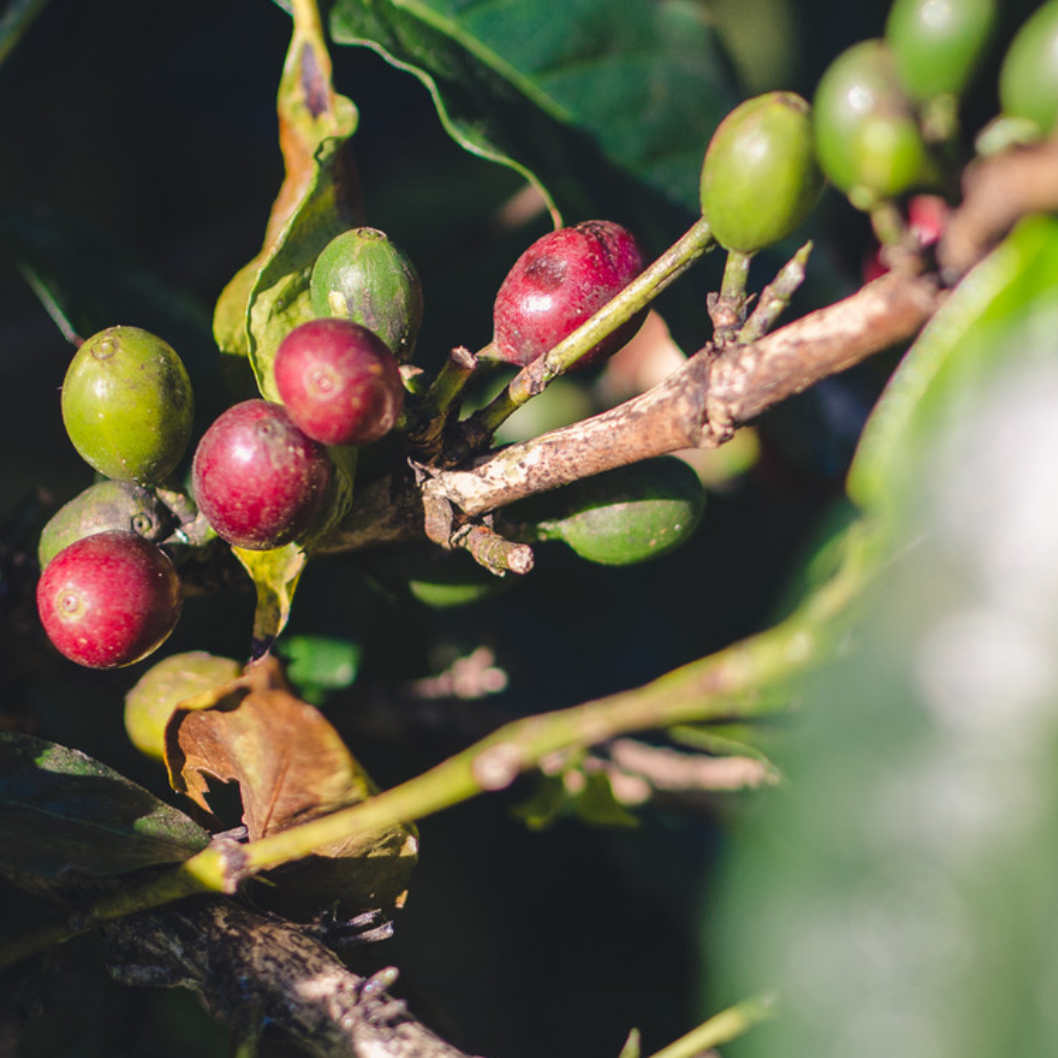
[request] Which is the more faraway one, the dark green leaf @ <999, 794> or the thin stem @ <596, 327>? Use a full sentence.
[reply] In this photo, of the dark green leaf @ <999, 794> and the thin stem @ <596, 327>, the more distant one is the thin stem.
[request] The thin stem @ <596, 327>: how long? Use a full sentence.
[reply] Tip to tip, the thin stem @ <596, 327> measures about 2.9 cm.
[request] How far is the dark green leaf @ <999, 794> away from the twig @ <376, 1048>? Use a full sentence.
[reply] The twig @ <376, 1048> lies at a distance from the dark green leaf @ <999, 794> of about 8.5 cm.
